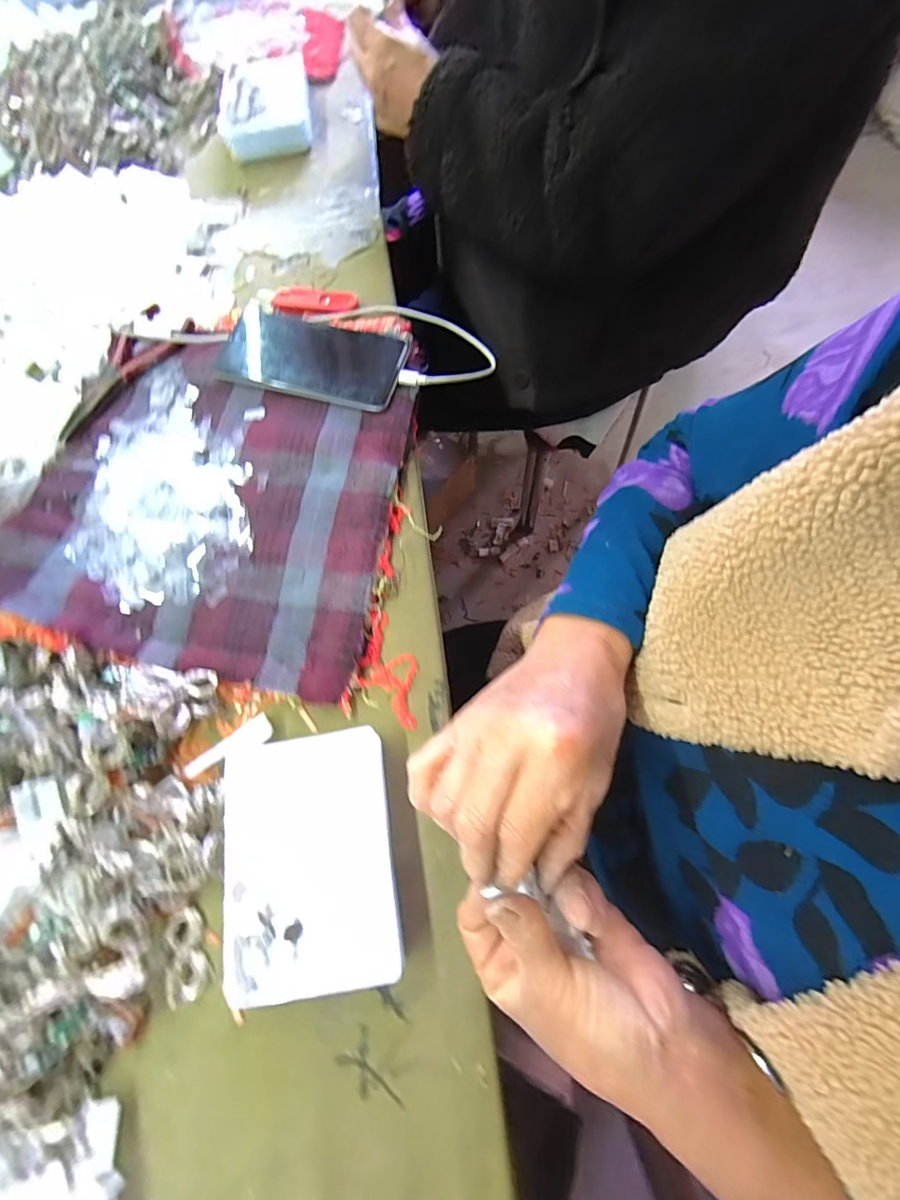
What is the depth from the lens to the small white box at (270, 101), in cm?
55.8
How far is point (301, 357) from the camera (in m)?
0.40
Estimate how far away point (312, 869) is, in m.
0.27
